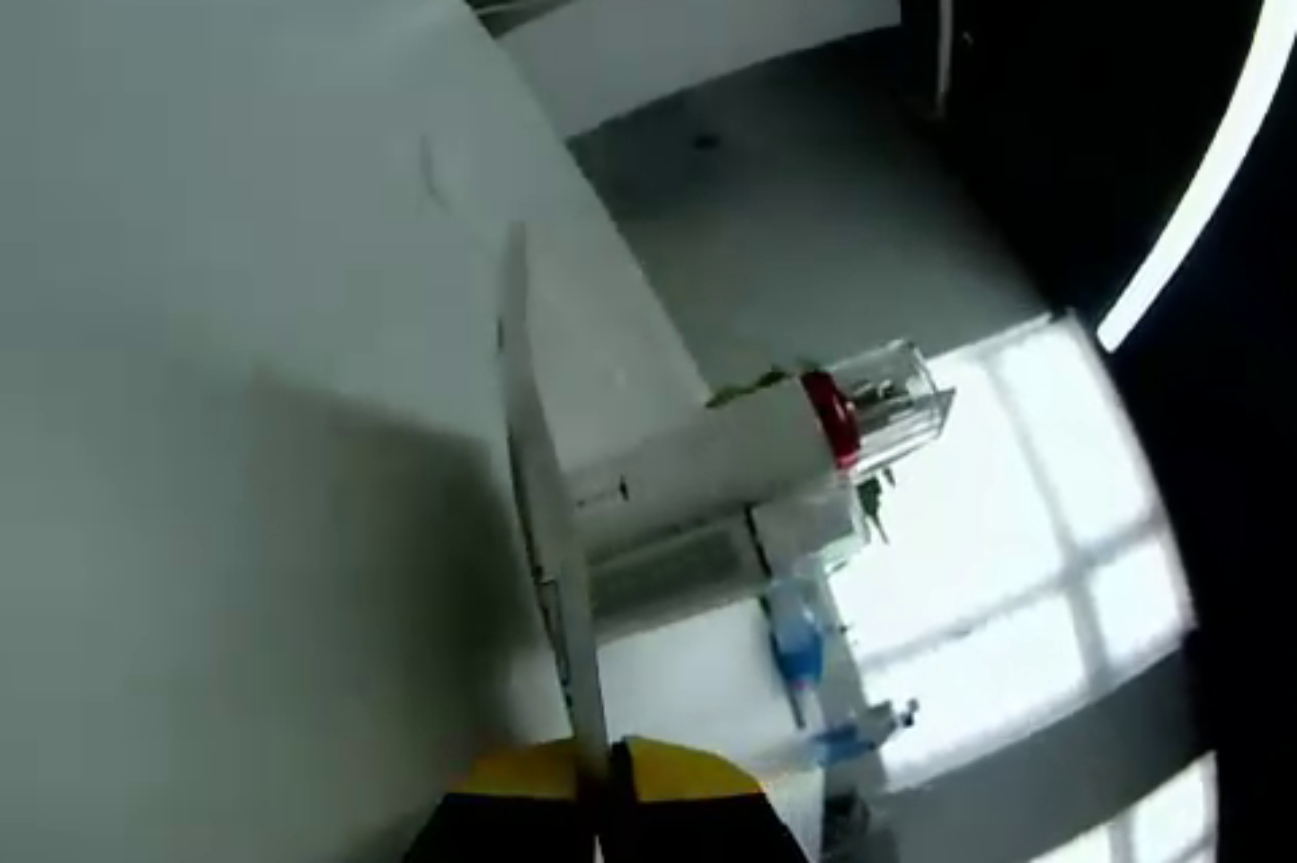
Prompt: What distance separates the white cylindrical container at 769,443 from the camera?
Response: 19.3 cm.

